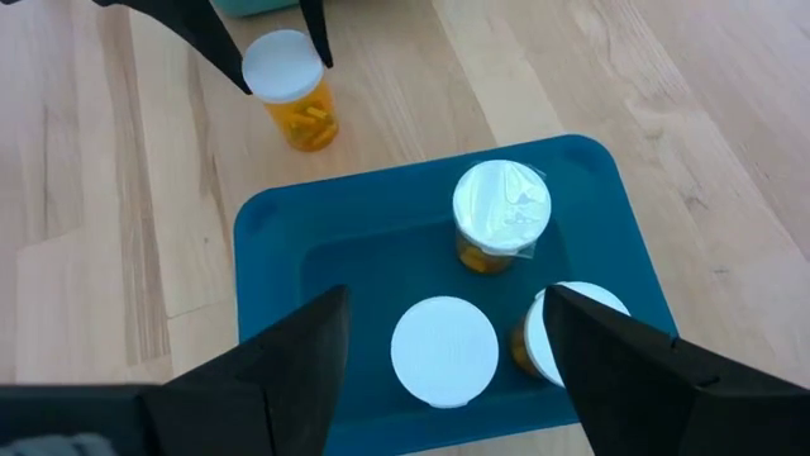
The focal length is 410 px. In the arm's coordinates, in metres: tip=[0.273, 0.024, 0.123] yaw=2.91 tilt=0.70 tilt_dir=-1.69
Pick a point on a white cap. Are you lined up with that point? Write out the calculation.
White cap: at (446, 340)
Going straight down, the gripper lands at: (447, 325)
Error right in the picture: about -0.001 m
Error up in the picture: about -0.006 m
Picture right, in the arm's axes = (cos(yaw), sin(yaw)) = (cos(2.91), sin(2.91)) = (-0.973, 0.230)
Picture up, in the arm's axes = (-sin(yaw), cos(yaw)) = (-0.230, -0.973)
Move = error right * picture right + error up * picture up = -0.001 * (-0.973, 0.230) + (-0.006) * (-0.230, -0.973) = (0.002, 0.006) m
Target = tip + move = (0.273, 0.024) + (0.002, 0.006) = (0.275, 0.030) m
Length of the move = sqrt(0.002^2 + 0.006^2) = 0.006 m
Lined up (within 0.02 m)? 0.006 < 0.02, so yes
